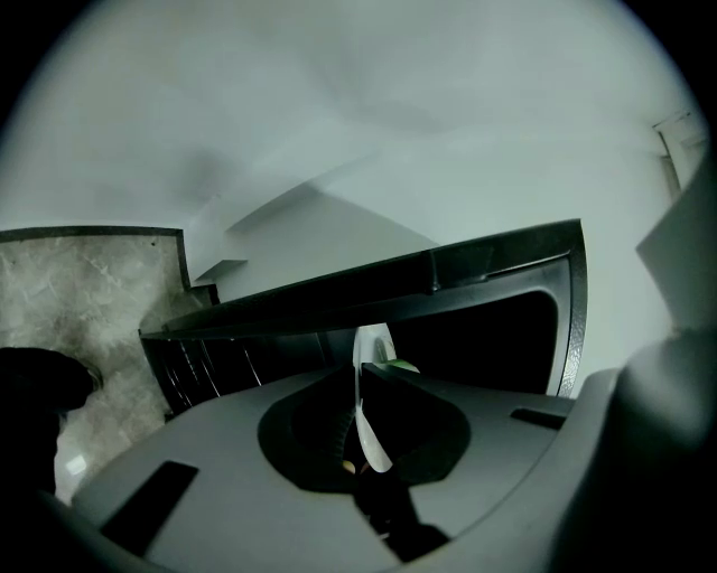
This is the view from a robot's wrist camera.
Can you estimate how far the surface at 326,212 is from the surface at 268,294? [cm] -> 40.0 centimetres.
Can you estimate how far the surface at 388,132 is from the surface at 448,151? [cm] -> 16.3 centimetres.
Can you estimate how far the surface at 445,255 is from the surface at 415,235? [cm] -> 36.1 centimetres.
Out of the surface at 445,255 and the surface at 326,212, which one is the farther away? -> The surface at 326,212.
